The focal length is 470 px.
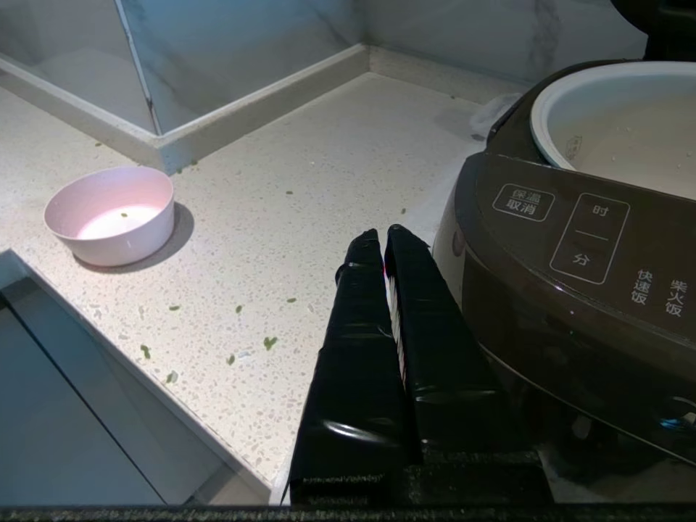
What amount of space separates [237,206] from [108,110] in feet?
0.756

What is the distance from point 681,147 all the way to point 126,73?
1.792 ft

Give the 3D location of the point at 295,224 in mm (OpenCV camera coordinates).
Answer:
(-55, -38, 499)

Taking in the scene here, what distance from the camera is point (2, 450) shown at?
0.591 meters

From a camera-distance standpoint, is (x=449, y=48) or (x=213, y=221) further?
(x=449, y=48)

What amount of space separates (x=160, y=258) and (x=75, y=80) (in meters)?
0.316

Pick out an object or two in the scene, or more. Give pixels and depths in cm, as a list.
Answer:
- bowl [111, 214]: 51.3 cm

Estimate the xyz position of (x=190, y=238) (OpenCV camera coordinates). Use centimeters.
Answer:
(-16.2, -2.3, 48.6)

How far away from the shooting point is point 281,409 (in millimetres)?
344

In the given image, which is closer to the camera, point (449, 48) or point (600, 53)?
point (600, 53)

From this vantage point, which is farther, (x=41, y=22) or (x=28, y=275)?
(x=41, y=22)

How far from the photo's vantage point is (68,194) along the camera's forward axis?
0.475 m

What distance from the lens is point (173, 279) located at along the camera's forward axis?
1.455 feet

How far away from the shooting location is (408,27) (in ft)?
2.372

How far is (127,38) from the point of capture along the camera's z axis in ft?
1.577

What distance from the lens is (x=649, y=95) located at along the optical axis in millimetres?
364

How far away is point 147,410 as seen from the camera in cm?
74.9

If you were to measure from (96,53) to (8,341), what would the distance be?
0.341m
